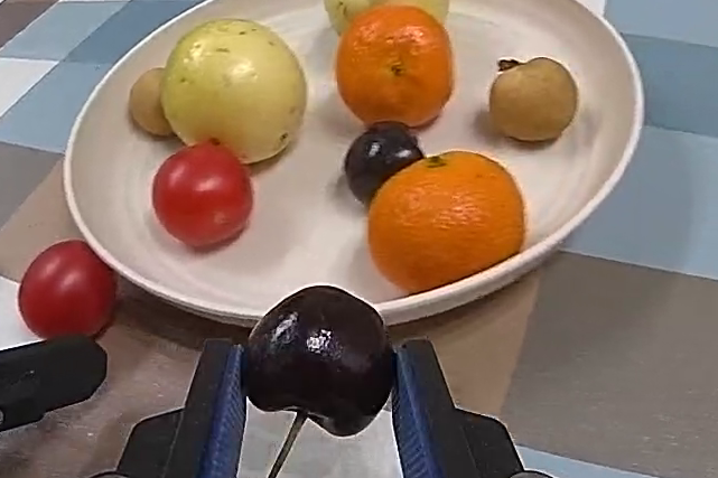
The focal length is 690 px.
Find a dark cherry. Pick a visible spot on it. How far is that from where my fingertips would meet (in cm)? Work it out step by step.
Where the fingertips would meet: at (323, 383), depth ≈ 12.9 cm
Dark cherry: at (315, 358), depth ≈ 11.9 cm
Ahead = object depth - fingertip depth = 11.9 - 12.9 = -1.0 cm
Right of the fingertips ≈ -0.1 cm
Down from the fingertips ≈ -0.8 cm
Distance = √(ahead² + right² + down²) = √((-1.0)² + (-0.1)² + (-0.8)²) = 1.3 cm
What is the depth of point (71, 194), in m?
0.230
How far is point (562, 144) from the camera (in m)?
0.238
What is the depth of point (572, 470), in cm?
15.7
